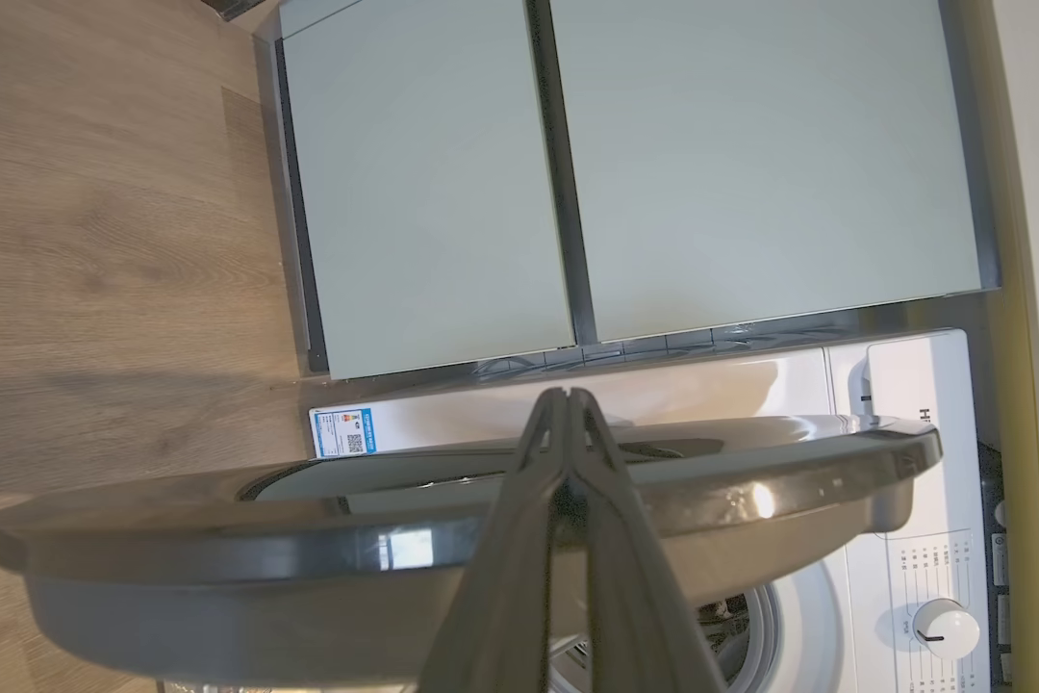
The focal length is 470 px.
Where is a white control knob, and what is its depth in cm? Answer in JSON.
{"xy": [936, 631], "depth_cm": 39.7}
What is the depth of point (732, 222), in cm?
45.9
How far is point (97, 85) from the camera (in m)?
0.53
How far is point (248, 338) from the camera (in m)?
0.66
